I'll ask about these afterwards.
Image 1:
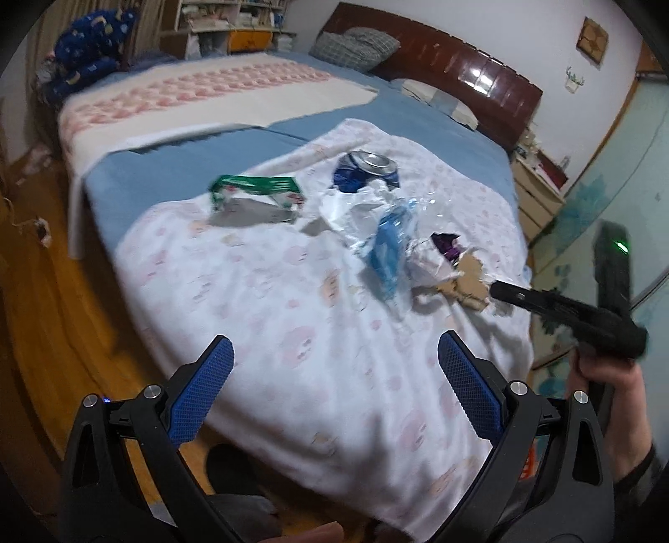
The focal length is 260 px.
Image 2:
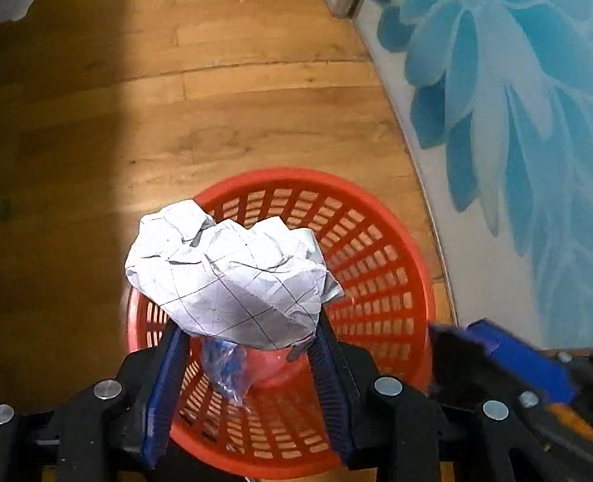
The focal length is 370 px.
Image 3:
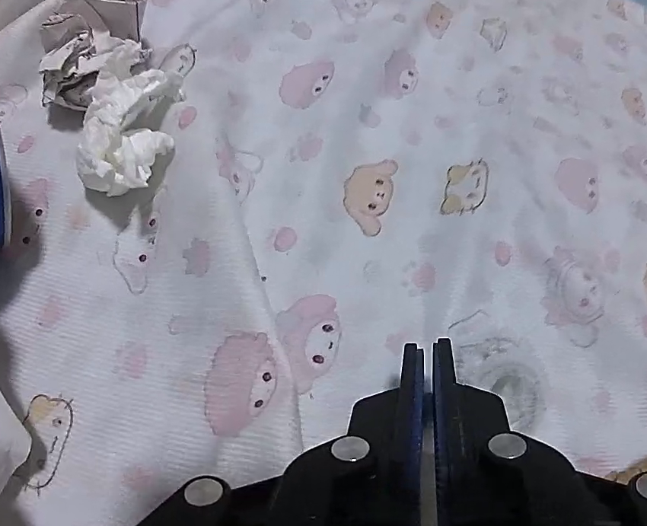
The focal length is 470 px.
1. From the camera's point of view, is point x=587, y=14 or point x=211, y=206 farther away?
point x=587, y=14
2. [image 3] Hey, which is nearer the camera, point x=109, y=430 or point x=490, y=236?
point x=109, y=430
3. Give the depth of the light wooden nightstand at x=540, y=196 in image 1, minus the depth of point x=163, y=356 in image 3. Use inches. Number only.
44.9
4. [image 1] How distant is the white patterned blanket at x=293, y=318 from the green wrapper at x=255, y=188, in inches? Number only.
5.9
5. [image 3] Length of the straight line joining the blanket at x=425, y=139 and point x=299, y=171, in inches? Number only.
2.3
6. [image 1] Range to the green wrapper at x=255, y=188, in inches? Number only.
10.1
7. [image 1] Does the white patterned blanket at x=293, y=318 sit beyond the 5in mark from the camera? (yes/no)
Yes.
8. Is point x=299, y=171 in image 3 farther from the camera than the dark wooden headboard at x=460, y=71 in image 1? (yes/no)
No.
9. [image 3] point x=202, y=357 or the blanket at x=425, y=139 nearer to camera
point x=202, y=357
